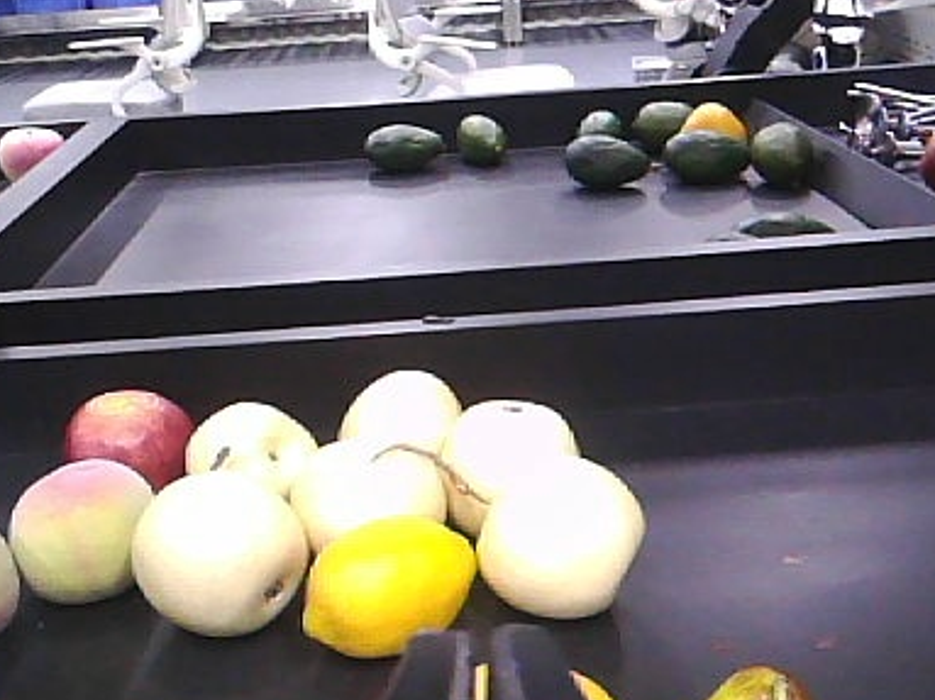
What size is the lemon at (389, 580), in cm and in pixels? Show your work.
Physical size ≈ 7.5 cm
Edges: (352, 655), (421, 518)
Size in pixels = √((421 - 352)² + (655 - 518)²) = 153 px
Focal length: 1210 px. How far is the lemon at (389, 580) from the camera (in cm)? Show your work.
Distance from the camera = focal length · physical size / size in pixels = 1210 · 7.5 / 153 = 59.3 cm
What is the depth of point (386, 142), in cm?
149.5
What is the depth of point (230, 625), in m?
0.606
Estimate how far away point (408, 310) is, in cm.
92.2
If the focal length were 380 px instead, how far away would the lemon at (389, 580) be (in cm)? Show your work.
Distance from the camera = focal length · physical size / size in pixels = 380 · 7.5 / 153 = 18.6 cm
